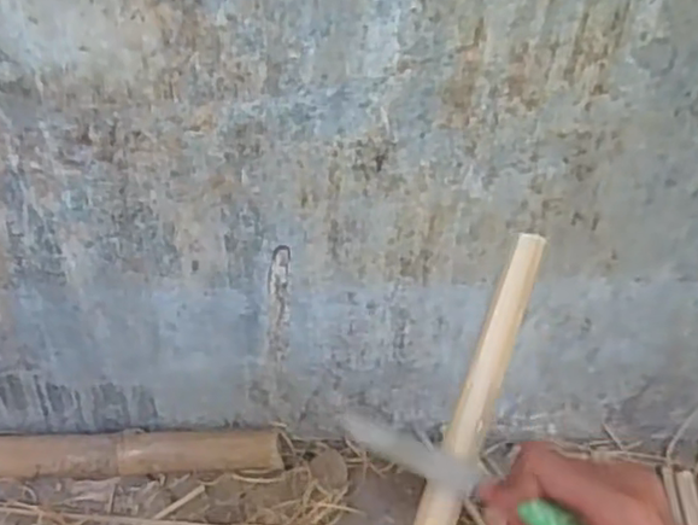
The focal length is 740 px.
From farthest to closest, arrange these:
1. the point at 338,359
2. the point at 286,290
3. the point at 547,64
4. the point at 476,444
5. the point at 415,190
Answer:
1. the point at 338,359
2. the point at 286,290
3. the point at 415,190
4. the point at 547,64
5. the point at 476,444

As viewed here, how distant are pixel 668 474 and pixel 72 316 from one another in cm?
90.1

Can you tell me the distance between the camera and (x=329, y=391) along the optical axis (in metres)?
1.15

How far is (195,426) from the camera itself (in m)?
1.17

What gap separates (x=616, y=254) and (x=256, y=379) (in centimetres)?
52.8

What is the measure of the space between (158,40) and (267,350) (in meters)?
0.48

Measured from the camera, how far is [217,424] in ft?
3.81

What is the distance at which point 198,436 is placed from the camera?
1.15 meters

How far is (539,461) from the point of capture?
39.1 cm

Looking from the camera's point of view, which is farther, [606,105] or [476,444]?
[606,105]

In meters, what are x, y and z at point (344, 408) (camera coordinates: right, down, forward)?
(-0.011, 0.228, 1.176)

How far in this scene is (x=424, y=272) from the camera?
994mm

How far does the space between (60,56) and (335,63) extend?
0.966 feet

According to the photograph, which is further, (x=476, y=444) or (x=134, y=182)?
(x=134, y=182)

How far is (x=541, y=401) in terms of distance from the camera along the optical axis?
1179mm

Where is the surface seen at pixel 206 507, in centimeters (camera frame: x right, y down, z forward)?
(-21.5, 36.6, 110.4)

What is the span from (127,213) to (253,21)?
29.5cm

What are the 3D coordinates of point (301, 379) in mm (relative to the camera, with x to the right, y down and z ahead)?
(-74, 176, 1123)

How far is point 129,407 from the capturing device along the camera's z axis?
1142mm

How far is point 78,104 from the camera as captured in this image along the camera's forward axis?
2.579ft

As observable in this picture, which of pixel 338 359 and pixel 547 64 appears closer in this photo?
pixel 547 64

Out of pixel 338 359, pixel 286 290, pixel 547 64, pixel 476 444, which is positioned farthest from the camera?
pixel 338 359

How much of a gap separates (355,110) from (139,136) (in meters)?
0.25
